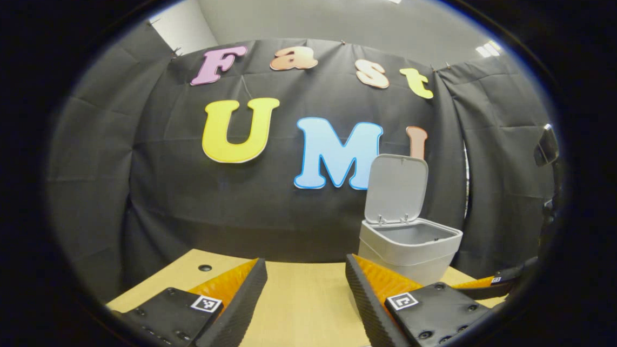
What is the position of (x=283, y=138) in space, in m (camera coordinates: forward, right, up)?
(0.699, -0.103, 0.168)

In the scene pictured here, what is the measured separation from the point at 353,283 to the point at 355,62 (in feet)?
3.613

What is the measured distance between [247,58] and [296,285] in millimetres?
1237

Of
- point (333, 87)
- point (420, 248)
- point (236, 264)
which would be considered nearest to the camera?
point (420, 248)

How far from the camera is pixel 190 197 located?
24.74 inches

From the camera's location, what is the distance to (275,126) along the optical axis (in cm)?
69.8

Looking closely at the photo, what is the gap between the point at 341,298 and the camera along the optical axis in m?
0.400

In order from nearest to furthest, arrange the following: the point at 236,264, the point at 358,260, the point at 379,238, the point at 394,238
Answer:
1. the point at 358,260
2. the point at 379,238
3. the point at 394,238
4. the point at 236,264

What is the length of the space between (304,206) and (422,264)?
509 mm

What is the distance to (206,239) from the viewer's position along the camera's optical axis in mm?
625

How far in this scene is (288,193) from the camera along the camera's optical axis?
2.238ft

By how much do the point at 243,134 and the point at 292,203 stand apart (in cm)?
38.9

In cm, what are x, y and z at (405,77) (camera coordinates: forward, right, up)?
(83.0, 63.2, 71.8)

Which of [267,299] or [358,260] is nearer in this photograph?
[358,260]

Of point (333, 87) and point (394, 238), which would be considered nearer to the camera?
point (394, 238)

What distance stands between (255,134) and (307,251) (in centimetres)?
60.7

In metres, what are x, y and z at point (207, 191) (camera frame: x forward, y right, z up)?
(0.641, -0.430, -0.079)

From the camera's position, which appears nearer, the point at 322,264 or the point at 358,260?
the point at 358,260

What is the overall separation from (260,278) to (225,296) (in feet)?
0.159

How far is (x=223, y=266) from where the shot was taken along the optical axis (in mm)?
537

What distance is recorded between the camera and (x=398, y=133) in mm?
767

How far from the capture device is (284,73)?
729 millimetres

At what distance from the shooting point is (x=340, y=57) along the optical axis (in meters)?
0.778
